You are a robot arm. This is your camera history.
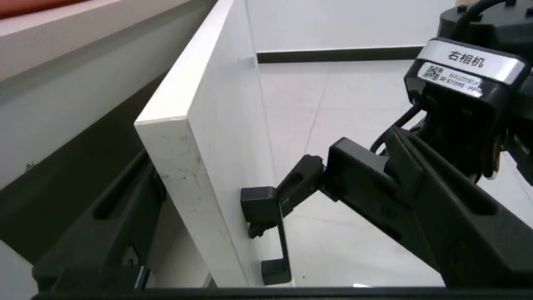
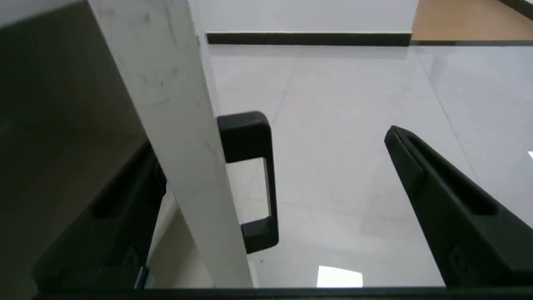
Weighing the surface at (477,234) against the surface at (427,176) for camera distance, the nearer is the surface at (477,234).
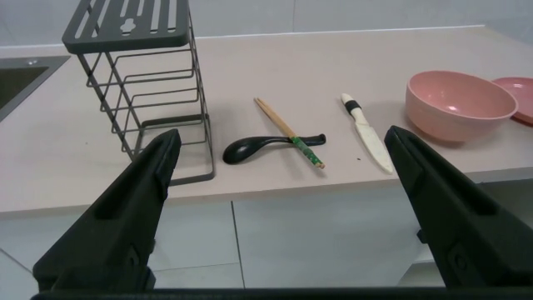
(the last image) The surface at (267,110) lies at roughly 489 millimeters from the camera.
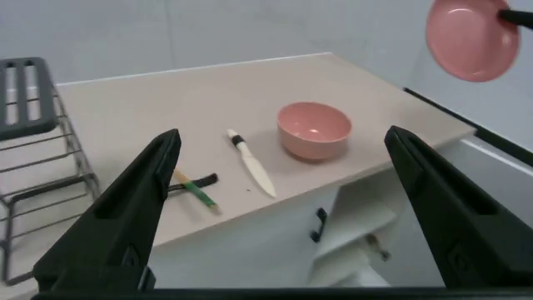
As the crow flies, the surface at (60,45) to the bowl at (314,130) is 660 millimeters.
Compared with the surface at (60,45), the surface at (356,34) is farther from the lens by 435 millimeters.
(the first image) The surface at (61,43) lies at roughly 115 millimeters from the camera.
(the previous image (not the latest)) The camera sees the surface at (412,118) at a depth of 432 millimeters.
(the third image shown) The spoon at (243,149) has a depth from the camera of 393 millimeters.
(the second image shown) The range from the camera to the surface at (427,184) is 95 millimeters.
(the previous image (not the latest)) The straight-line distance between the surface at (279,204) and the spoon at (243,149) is 95 millimeters.
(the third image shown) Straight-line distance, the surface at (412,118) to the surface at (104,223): 461 millimeters.
